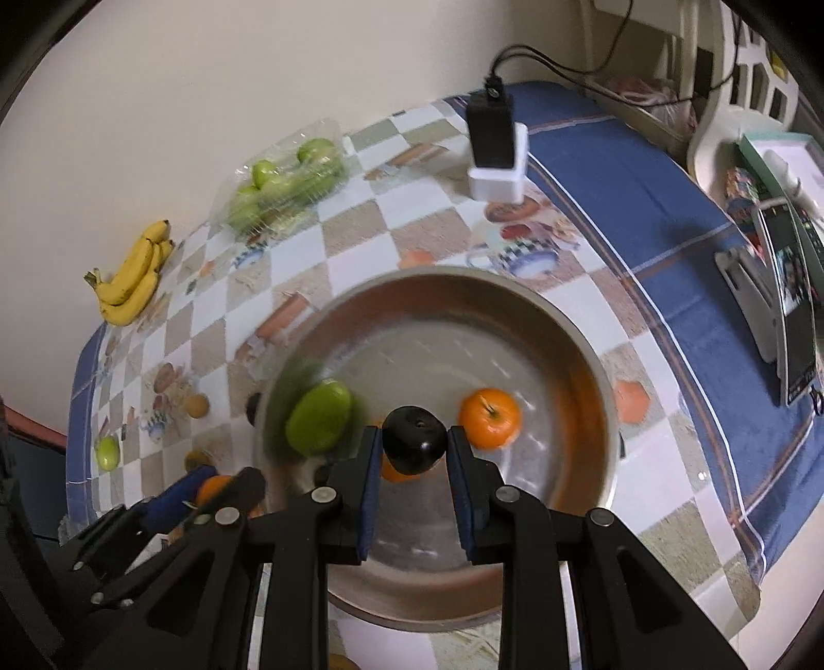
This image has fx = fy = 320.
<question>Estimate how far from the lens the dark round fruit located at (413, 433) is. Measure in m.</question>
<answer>That's 0.116 metres.</answer>
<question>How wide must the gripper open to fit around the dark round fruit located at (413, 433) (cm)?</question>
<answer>I'd say 2.6 centimetres.</answer>
